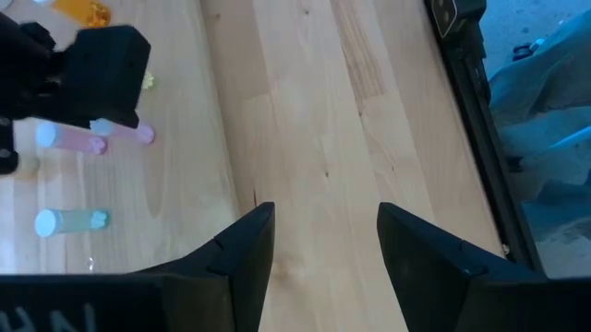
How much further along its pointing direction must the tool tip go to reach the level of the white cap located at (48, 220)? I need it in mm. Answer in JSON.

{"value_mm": 152}

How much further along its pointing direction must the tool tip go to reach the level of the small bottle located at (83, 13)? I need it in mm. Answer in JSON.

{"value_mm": 301}

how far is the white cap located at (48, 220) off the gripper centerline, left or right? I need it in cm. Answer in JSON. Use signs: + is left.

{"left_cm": 25.0}

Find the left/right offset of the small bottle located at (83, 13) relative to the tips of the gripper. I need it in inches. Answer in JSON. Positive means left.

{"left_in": 10.6}

